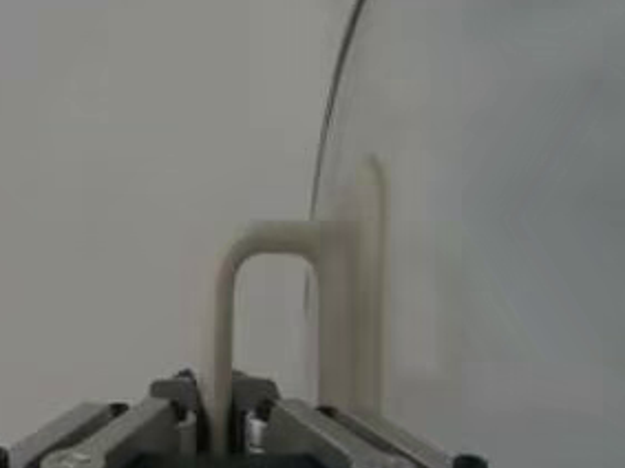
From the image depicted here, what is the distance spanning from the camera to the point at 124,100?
0.522 meters

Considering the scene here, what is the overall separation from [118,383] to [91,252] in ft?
0.332

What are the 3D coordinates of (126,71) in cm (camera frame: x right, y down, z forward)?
(-13.7, -12.0, 52.1)

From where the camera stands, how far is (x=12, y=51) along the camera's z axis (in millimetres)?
502

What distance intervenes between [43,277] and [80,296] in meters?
0.032

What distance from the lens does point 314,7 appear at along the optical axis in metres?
0.544

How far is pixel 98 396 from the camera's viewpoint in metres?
0.537

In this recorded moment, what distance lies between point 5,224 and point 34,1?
0.167 metres

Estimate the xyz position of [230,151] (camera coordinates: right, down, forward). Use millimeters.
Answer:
(-62, -62, 542)

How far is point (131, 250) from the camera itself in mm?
533

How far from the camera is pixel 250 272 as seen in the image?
0.552 meters

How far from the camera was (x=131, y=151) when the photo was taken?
0.527 meters

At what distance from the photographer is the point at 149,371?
0.544m

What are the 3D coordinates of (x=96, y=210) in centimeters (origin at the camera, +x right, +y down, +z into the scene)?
(-16.2, -1.7, 52.5)

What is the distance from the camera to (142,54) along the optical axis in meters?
0.522
